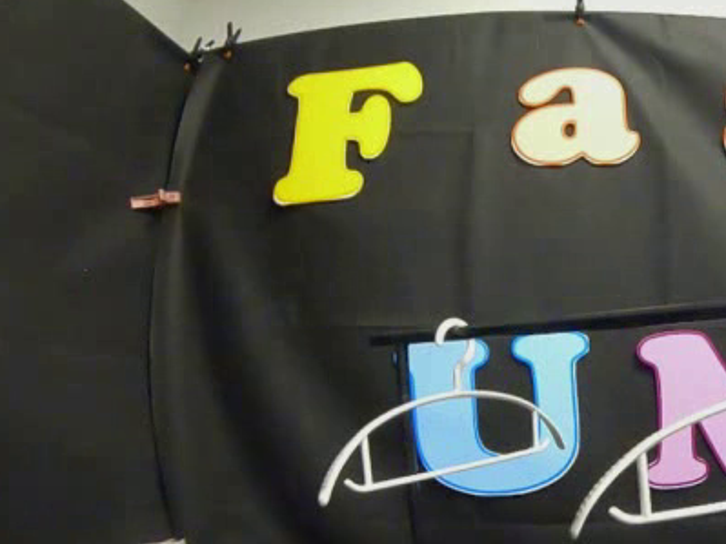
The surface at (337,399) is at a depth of 102.9 centimetres.
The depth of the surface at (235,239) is 115.2 centimetres.
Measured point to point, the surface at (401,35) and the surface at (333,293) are 62.8 centimetres apart.
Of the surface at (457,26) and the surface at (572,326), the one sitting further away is the surface at (457,26).
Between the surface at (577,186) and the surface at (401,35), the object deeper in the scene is the surface at (401,35).
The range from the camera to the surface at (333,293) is 106.7 centimetres.
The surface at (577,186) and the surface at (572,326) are 52.9 centimetres apart.
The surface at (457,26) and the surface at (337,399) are 87.4 centimetres apart.
